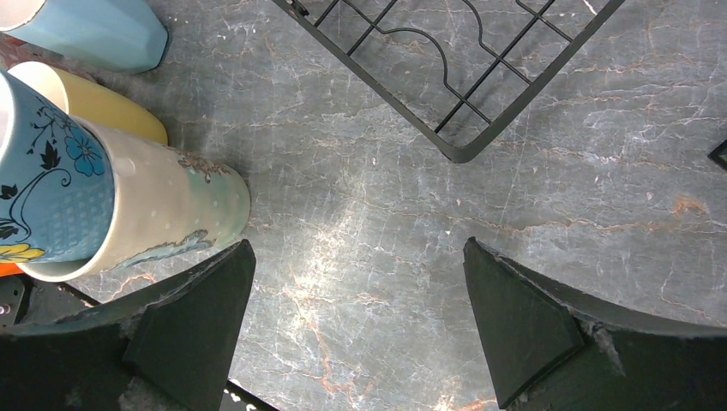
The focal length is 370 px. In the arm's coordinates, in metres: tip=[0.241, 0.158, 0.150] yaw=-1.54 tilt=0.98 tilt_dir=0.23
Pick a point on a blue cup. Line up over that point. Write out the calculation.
Blue cup: at (57, 177)
Going straight down, the gripper lands at: (411, 239)
Offset right in the image ≈ -0.124 m
Offset up in the image ≈ 0.030 m
Image right, in the arm's axes = (cos(yaw), sin(yaw)) = (cos(-1.54), sin(-1.54)) = (0.031, -1.000)
Image up, in the arm's axes = (-sin(yaw), cos(yaw)) = (1.000, 0.031)
Move = offset right × image right + offset up × image up = -0.124 × (0.031, -1.000) + 0.030 × (1.000, 0.031) = (0.026, 0.125) m
Target = tip + move = (0.241, 0.158) + (0.026, 0.125) = (0.267, 0.283) m
Length of the move = √(0.026² + 0.125²) = 0.128 m
Already lined up (within 0.02 m)? 0.128 ≥ 0.02, so no
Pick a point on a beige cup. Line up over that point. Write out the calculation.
Beige cup: at (183, 194)
Going straight down, the gripper lands at: (411, 239)
Offset right in the image ≈ -0.135 m
Offset up in the image ≈ 0.030 m
Image right, in the arm's axes = (cos(yaw), sin(yaw)) = (cos(-1.54), sin(-1.54)) = (0.031, -1.000)
Image up, in the arm's axes = (-sin(yaw), cos(yaw)) = (1.000, 0.031)
Move = offset right × image right + offset up × image up = -0.135 × (0.031, -1.000) + 0.030 × (1.000, 0.031) = (0.026, 0.136) m
Target = tip + move = (0.241, 0.158) + (0.026, 0.136) = (0.267, 0.294) m
Length of the move = √(0.026² + 0.136²) = 0.138 m
Already lined up (within 0.02 m)? 0.138 ≥ 0.02, so no
